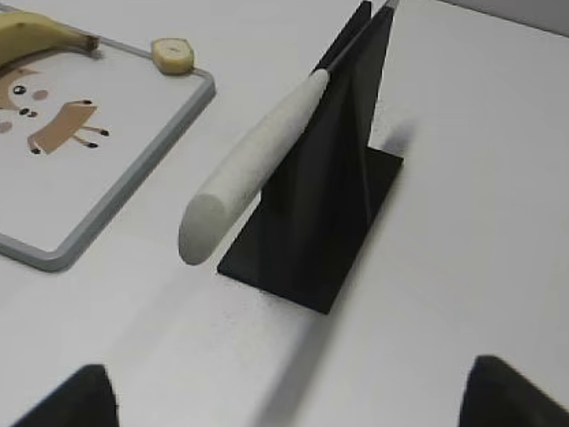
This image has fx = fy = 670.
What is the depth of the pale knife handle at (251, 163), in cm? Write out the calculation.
Physical span ≈ 1.9 cm
Opposite edges: (233, 149), (269, 176)
Span in pixels = √((269 − 233)² + (176 − 149)²) = 45 px
Distance = focal length × physical span ÷ span in pixels = 670 × 1.9 ÷ 45 = 28.3 cm
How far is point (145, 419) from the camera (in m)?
0.370
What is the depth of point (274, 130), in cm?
30.4
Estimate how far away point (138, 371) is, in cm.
38.7
